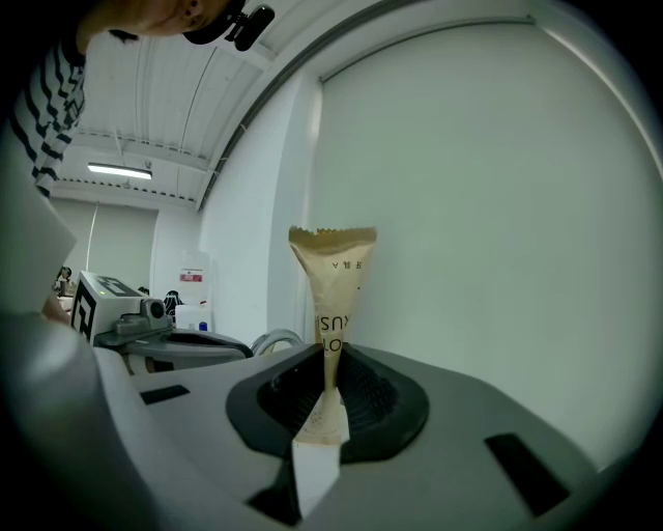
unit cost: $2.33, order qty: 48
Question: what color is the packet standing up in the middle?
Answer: It's a pale tan or beige color.

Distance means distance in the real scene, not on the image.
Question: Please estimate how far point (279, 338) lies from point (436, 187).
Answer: 49.7 centimeters

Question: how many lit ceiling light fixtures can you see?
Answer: Just one

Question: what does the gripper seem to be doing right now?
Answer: It seems to be picking up or holding a slim paper packet.

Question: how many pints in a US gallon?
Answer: 8 pints

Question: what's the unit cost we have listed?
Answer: $2.33

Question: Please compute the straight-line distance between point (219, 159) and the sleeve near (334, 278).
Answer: 258.7 centimeters

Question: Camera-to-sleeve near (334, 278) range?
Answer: 8.6 centimeters

